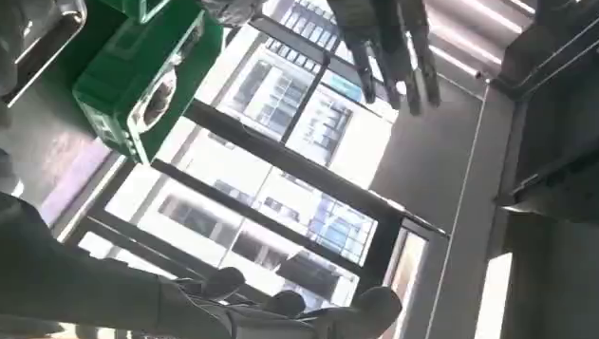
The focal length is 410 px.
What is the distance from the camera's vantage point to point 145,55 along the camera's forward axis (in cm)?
76.0

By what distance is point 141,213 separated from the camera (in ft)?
10.123

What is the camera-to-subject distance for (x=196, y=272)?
2.957 m

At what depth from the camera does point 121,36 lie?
2.496 ft

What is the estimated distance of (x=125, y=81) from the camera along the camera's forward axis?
2.403 ft

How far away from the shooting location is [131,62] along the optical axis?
748 millimetres

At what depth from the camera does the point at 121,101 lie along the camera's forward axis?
717 mm

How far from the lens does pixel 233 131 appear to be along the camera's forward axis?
338.0 cm

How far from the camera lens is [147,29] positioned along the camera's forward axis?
0.781m
